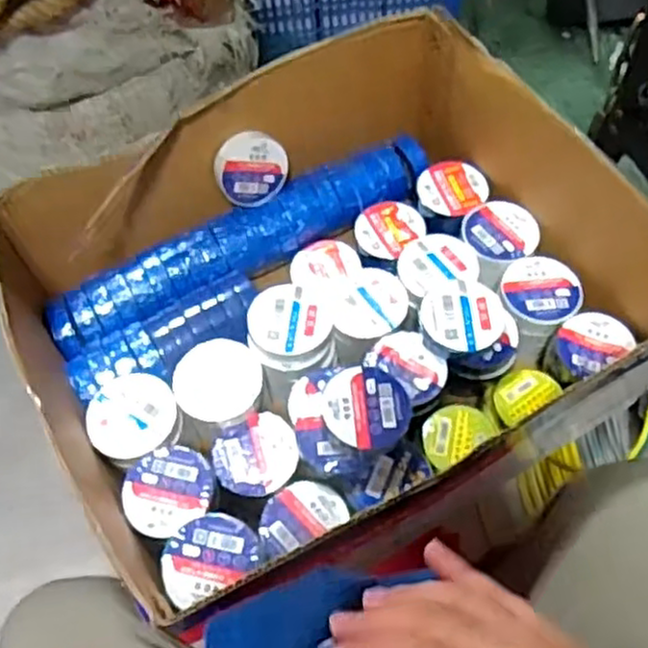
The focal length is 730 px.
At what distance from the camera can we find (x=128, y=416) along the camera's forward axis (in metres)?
0.565

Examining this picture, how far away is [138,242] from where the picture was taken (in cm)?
69.9

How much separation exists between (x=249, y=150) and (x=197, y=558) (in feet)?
1.146

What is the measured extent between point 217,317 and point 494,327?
0.234m

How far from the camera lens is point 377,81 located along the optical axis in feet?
2.234

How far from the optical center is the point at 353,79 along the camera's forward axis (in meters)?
0.668

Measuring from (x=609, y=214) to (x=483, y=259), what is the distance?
4.54 inches

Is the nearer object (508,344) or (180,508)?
(180,508)

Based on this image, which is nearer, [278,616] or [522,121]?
[278,616]

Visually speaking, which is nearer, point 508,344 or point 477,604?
point 477,604

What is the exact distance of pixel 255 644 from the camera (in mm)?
323

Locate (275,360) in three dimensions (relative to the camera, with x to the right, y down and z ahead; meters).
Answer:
(-0.039, 0.029, 0.588)

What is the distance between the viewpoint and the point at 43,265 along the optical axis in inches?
23.40

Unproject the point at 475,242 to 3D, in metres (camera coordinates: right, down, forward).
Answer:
(0.135, -0.072, 0.652)

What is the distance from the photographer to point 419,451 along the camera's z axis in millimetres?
563

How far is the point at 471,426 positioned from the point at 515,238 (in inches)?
7.22

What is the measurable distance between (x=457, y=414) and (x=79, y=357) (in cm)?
32.0

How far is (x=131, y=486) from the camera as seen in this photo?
0.534 meters

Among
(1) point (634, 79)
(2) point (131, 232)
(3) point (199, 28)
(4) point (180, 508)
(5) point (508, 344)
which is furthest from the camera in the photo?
(3) point (199, 28)

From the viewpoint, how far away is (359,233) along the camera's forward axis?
0.685 meters

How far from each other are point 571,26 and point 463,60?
97.3cm

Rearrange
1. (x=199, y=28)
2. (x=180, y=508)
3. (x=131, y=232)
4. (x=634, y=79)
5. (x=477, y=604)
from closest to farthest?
(x=477, y=604)
(x=180, y=508)
(x=131, y=232)
(x=634, y=79)
(x=199, y=28)

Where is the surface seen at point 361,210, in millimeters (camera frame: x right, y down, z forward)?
(36, -109, 701)
